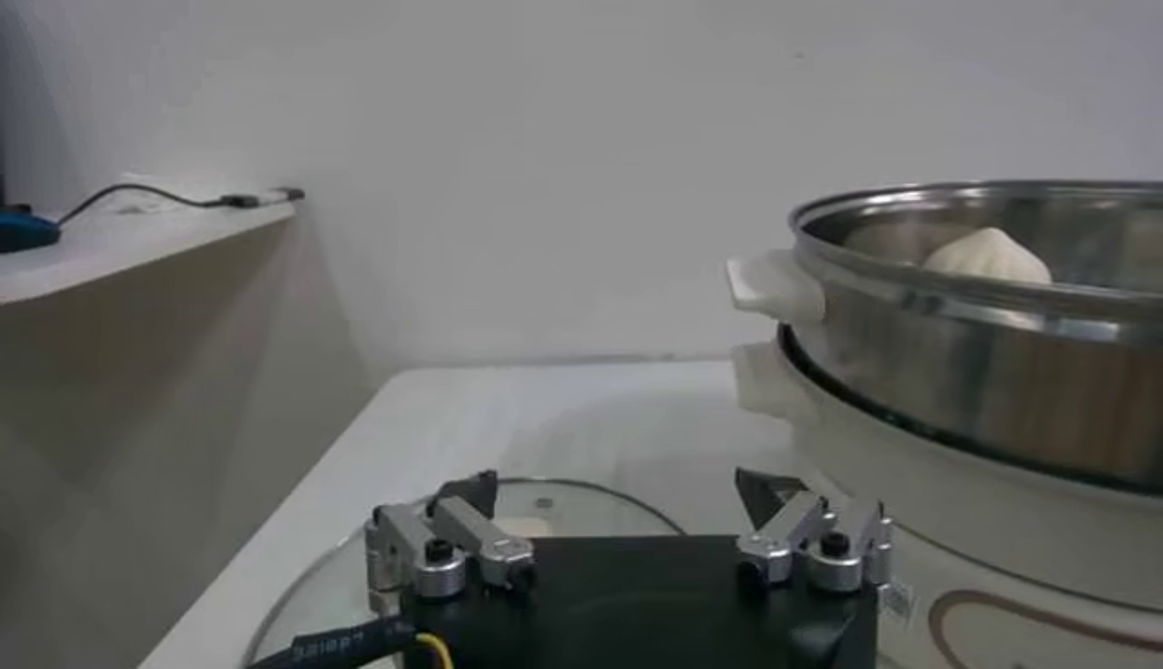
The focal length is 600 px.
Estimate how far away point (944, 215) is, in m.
0.421
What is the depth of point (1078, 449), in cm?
21.9
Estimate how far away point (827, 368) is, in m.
0.309
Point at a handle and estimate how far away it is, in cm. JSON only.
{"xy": [776, 291], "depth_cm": 31.0}
